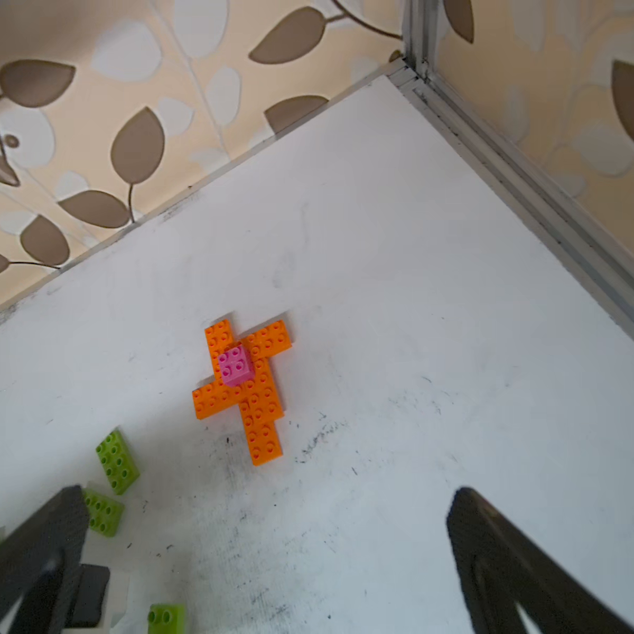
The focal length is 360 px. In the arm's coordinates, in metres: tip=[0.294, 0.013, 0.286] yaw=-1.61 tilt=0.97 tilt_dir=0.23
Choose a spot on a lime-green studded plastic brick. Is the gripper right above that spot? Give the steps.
Lime-green studded plastic brick: pixel (113, 450)
Going straight down, the gripper lands at: (375, 504)
Offset right in the image ≈ -0.307 m
Offset up in the image ≈ 0.050 m
Image right, in the arm's axes = (cos(yaw), sin(yaw)) = (cos(-1.61), sin(-1.61)) = (-0.039, -0.999)
Image up, in the arm's axes = (-sin(yaw), cos(yaw)) = (0.999, -0.039)
Move = offset right × image right + offset up × image up = -0.307 × (-0.039, -0.999) + 0.050 × (0.999, -0.039) = (0.062, 0.305) m
Goal = tip + move = (0.294, 0.013) + (0.062, 0.305) = (0.356, 0.318) m
Length of the move = √(0.062² + 0.305²) = 0.311 m
Lined up (within 0.02 m)? 0.311 ≥ 0.02, so no
